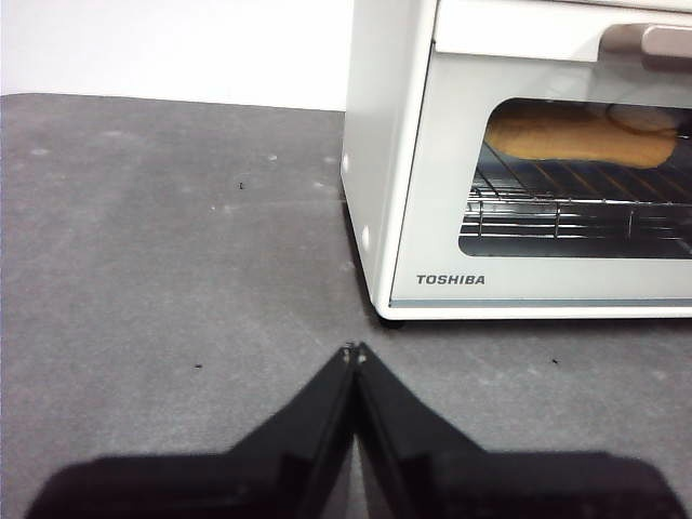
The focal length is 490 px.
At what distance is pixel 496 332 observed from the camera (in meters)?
0.325

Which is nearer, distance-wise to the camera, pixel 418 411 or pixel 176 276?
pixel 418 411

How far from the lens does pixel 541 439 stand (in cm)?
25.7

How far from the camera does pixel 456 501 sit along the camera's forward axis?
0.168 feet

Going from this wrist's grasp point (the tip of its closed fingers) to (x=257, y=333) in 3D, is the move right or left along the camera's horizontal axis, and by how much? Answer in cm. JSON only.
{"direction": "left", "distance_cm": 6.0}

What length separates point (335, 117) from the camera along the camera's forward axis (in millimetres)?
675

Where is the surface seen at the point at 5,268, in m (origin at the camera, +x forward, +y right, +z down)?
(0.334, -0.236, 0.006)

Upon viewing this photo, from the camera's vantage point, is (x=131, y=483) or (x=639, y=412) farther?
(x=639, y=412)

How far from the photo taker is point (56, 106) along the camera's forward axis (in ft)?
2.003

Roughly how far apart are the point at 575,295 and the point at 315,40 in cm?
50.9

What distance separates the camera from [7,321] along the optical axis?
292mm

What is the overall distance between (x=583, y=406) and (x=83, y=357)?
281mm

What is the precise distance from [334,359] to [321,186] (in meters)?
0.383

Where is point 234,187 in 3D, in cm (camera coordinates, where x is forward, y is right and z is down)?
(46.7, -11.4, -6.9)

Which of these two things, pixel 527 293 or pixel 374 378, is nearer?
pixel 374 378

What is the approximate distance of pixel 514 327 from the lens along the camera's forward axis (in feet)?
1.086

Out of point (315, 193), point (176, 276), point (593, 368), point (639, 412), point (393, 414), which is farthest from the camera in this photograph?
point (315, 193)

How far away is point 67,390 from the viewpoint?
254mm

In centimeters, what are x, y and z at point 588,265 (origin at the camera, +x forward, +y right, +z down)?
(28.3, 13.4, 0.3)

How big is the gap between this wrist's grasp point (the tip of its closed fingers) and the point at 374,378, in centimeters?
1.8

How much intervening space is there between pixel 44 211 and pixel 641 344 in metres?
0.458

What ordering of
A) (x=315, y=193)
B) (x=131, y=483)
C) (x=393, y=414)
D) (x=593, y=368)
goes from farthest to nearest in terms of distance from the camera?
(x=315, y=193)
(x=593, y=368)
(x=393, y=414)
(x=131, y=483)

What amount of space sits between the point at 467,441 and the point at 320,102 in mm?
669

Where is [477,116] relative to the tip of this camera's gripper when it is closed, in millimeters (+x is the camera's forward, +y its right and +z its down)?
(105, 56, -96)

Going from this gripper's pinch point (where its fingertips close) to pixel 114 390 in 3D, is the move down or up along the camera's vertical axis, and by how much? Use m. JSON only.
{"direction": "down", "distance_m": 0.038}

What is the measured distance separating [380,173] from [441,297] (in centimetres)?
8.0

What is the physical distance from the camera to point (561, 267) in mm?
281
